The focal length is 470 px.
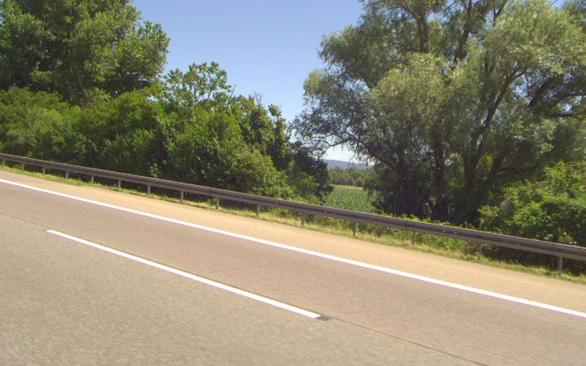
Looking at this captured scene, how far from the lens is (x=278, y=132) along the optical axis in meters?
21.4

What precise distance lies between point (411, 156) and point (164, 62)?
2858 centimetres

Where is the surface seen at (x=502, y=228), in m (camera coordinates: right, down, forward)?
(6.61, 1.38, 14.28)

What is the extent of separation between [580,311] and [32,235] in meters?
9.29

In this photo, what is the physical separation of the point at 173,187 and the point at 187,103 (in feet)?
24.3

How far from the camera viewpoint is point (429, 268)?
1007cm

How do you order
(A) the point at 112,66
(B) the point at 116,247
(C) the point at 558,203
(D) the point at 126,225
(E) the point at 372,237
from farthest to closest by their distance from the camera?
1. (A) the point at 112,66
2. (E) the point at 372,237
3. (C) the point at 558,203
4. (D) the point at 126,225
5. (B) the point at 116,247

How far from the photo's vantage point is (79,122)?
2707 centimetres

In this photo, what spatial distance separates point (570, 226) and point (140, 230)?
11.1m

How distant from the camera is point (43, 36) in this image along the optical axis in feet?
133

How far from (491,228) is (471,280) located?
21.7 feet

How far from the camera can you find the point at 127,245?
845 centimetres

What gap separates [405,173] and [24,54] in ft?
119

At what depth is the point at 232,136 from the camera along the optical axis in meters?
21.5

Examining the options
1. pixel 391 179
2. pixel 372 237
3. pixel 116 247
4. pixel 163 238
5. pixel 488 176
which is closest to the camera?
pixel 116 247

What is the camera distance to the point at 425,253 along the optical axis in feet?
41.6

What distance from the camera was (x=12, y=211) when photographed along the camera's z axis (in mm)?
10815

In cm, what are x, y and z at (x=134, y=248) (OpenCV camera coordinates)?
(-270, 108, 816)

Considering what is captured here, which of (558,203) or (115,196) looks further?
(115,196)

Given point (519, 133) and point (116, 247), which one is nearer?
point (116, 247)

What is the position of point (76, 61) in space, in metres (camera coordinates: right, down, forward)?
(-18.34, -9.93, 40.67)

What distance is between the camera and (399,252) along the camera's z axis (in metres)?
12.2

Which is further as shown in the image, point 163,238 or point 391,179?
point 391,179
